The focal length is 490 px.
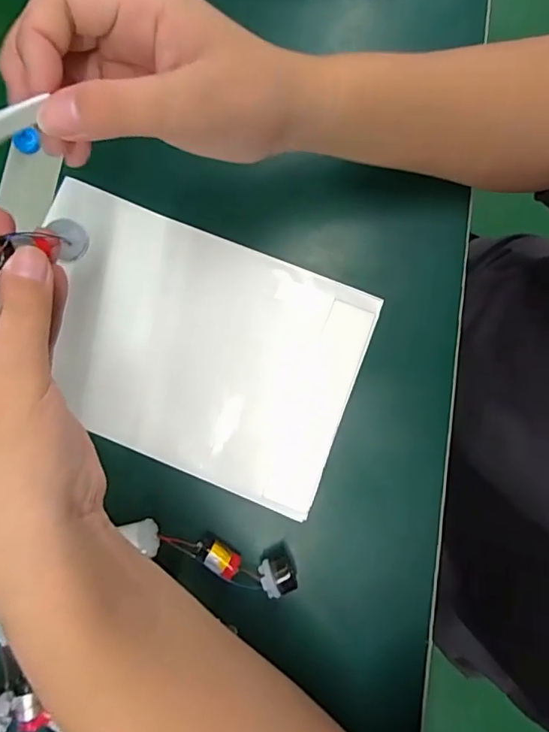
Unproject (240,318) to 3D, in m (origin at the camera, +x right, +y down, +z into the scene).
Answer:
(-0.024, -0.036, 0.338)

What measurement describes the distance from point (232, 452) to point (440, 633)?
0.27m

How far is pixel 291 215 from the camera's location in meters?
0.33

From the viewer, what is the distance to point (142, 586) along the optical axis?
9.09 inches

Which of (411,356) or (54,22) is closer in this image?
(54,22)

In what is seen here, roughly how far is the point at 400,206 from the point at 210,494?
229 mm

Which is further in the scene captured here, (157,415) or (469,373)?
(469,373)

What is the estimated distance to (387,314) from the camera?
33.1 cm

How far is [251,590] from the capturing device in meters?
0.32

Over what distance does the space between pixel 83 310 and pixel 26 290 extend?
0.13m

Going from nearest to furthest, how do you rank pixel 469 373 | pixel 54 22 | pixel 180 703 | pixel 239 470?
1. pixel 54 22
2. pixel 180 703
3. pixel 239 470
4. pixel 469 373

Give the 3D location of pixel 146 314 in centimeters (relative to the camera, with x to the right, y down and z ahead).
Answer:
(-8.8, -3.9, 33.6)

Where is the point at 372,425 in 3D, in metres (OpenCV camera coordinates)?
(0.065, 0.035, 0.336)

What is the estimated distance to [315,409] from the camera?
1.092 ft

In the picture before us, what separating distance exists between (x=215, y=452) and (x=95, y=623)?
137 mm

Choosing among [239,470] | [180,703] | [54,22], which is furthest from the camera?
[239,470]

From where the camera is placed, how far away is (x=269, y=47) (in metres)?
0.21

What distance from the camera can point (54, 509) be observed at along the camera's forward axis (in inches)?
7.59

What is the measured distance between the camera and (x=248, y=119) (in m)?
0.20

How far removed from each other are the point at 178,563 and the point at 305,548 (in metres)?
0.08

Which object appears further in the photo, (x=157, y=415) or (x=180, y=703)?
(x=157, y=415)

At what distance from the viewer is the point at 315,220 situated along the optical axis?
32.9 cm

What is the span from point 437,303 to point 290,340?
0.340ft
